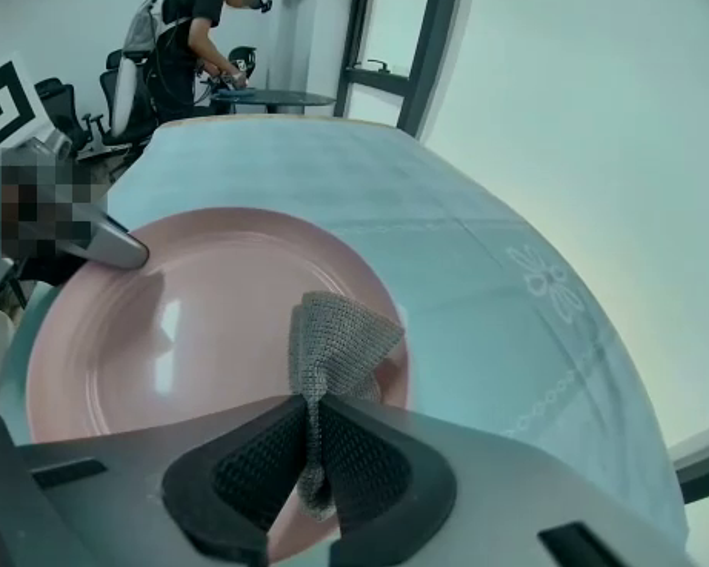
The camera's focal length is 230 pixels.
Question: Which one is closer up, the bunched grey cloth at (340, 337) or point (200, 195)?
Answer: the bunched grey cloth at (340, 337)

Question: For the pink plate at (176, 337) and point (363, 163), whose distance to the camera is larger?
Answer: point (363, 163)

Question: is the camera less than 200 millimeters away from point (366, 317)
Yes or no?
Answer: yes

Question: Which of these two is further from the camera: point (474, 132), point (320, 457)?
Answer: point (474, 132)

Question: What depth would a depth sensor at the camera report for point (169, 200) (millimeters)?
Answer: 235 millimeters

Question: What's the range from the camera to point (329, 366) (millimeters)?
Answer: 117 millimeters

Question: Distance between point (169, 200) and point (320, 457) please
Measure in millimeters.
Answer: 326 millimeters

